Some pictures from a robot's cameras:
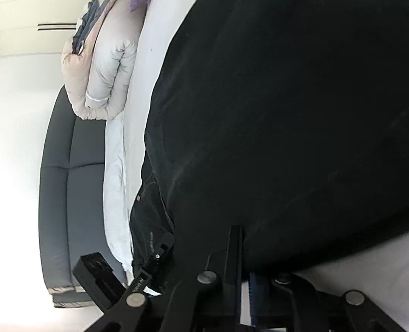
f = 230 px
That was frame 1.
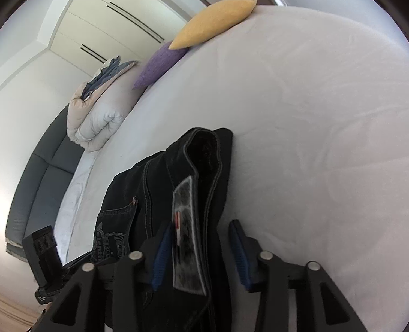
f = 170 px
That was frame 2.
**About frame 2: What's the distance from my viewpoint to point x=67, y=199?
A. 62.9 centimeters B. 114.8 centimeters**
B.

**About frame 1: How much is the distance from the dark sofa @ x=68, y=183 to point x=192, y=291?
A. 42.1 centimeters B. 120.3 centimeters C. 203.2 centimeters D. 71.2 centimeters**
C.

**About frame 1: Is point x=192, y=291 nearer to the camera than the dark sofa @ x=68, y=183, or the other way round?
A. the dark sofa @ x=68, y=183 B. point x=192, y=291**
B.

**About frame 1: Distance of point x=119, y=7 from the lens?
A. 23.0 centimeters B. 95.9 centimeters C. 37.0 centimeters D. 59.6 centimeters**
B.

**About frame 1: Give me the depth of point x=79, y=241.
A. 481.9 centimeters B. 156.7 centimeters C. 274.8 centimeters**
B.

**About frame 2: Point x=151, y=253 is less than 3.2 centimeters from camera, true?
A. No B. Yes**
A.

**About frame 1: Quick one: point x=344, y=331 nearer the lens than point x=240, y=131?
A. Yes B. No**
A.

